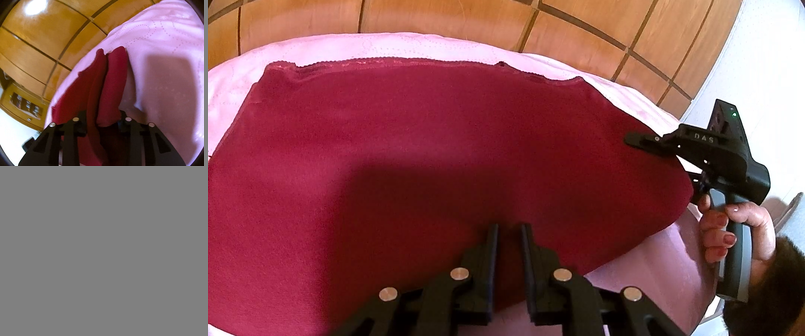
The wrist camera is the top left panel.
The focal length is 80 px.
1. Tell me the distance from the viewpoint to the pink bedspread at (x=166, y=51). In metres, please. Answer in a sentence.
The z-distance from the camera to the pink bedspread at (x=166, y=51) is 0.077 metres.
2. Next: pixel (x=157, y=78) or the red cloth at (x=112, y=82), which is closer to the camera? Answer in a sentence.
Between pixel (x=157, y=78) and the red cloth at (x=112, y=82), the one more in the foreground is pixel (x=157, y=78).
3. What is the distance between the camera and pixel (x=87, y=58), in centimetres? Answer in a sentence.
In camera coordinates, pixel (x=87, y=58) has a depth of 36.8 centimetres.
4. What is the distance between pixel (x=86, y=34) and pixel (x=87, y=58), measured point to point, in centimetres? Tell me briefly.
Straight-line distance, pixel (x=86, y=34) to pixel (x=87, y=58): 17.0 centimetres.
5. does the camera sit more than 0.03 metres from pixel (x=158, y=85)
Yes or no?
yes
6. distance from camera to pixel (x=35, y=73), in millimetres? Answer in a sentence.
Pixel (x=35, y=73) has a depth from the camera of 575 millimetres.
